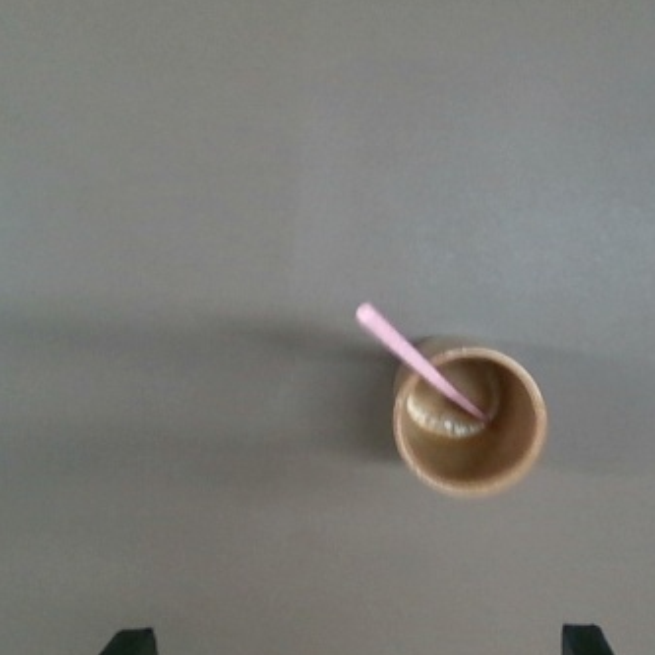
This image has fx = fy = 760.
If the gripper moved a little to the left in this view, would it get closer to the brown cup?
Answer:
no
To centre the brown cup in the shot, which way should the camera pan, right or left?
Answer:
right
